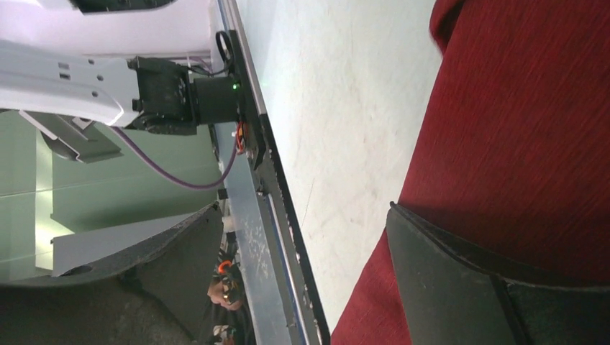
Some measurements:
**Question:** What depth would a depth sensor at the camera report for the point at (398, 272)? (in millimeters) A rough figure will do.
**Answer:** 128

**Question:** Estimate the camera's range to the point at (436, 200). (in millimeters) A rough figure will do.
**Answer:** 118

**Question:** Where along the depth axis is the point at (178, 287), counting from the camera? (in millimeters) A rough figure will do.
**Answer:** 95

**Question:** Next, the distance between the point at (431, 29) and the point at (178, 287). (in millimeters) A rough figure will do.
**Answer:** 118

